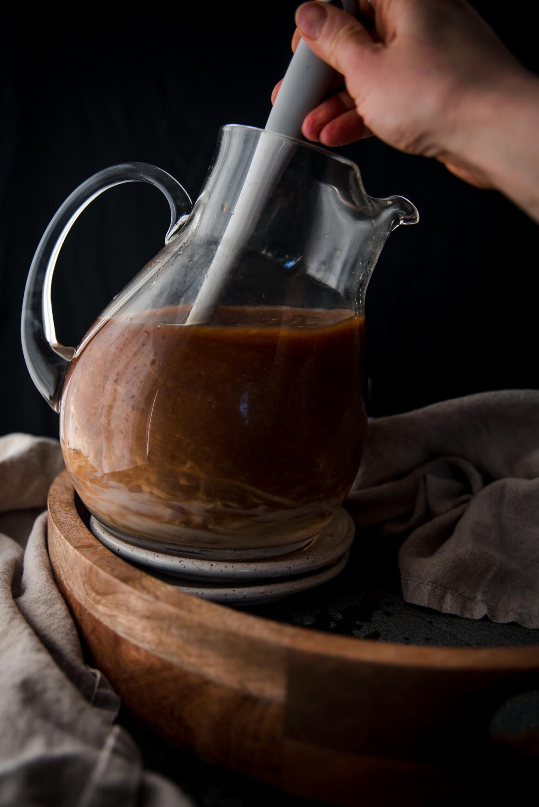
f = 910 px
What's the camera's distance to the pitcher handle? Answer in centimetres. A rough figure will do. Just the number. -> 53
From this photo, how wide is the pitcher handle? Answer in centimetres. A rough figure will do. Just the number. -> 7
What is the longest dimension of the speckled ceramic plate seen at (242,568)? Answer in centimetres. A rough figure will do. Just the number. -> 13
Grasp planning: width of the glass pitcher? Answer in centimetres. A rough figure will do. Just the number. -> 22
